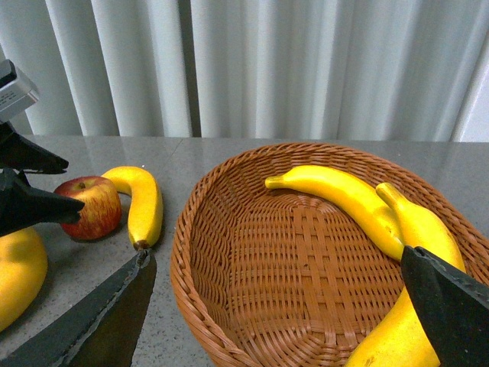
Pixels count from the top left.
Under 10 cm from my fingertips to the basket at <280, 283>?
no
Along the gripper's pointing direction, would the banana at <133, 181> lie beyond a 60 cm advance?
no
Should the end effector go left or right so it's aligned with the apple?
left
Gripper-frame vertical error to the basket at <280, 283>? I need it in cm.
14.7 cm down
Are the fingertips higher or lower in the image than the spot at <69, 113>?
lower
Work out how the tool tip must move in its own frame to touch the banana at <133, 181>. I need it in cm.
15.6 cm to the left, 12.5 cm down, 27.4 cm forward
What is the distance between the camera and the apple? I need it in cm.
33.8 cm
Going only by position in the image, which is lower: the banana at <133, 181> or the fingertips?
the fingertips
